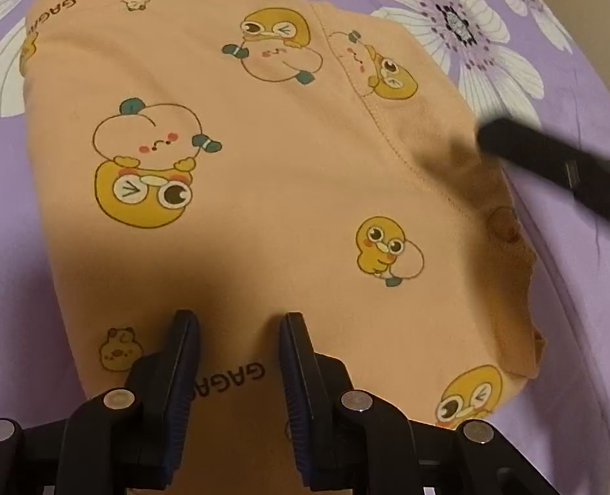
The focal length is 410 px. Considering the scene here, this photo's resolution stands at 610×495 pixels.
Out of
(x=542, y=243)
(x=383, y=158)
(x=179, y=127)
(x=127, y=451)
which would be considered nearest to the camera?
(x=127, y=451)

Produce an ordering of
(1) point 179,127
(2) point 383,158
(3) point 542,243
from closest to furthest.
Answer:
(1) point 179,127, (2) point 383,158, (3) point 542,243

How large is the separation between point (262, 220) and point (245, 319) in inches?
1.33

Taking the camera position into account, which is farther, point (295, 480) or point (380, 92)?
point (380, 92)

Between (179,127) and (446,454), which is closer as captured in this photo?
(446,454)

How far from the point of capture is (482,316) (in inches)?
6.07

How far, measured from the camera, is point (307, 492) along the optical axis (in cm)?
11.1

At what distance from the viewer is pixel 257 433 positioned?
4.40 inches

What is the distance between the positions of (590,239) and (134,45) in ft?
1.113

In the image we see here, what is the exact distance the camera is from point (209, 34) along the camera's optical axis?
0.495ft

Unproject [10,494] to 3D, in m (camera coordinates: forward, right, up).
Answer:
(0.050, -0.052, -0.048)

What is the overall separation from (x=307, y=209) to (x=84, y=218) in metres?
0.076

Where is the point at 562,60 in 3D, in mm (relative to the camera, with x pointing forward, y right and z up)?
(404, 343, 228)

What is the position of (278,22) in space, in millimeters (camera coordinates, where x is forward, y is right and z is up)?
(167, -10, 104)

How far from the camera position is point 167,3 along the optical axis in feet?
0.478

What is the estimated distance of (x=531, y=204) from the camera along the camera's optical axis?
24.4 cm

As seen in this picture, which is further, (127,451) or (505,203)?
(505,203)

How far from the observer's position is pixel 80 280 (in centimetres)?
10.8

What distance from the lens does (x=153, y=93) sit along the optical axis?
0.133 m

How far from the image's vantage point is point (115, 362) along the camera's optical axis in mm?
103

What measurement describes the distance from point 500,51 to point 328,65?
254 mm

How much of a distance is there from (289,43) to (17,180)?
13.0cm

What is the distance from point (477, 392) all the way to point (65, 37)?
216 millimetres
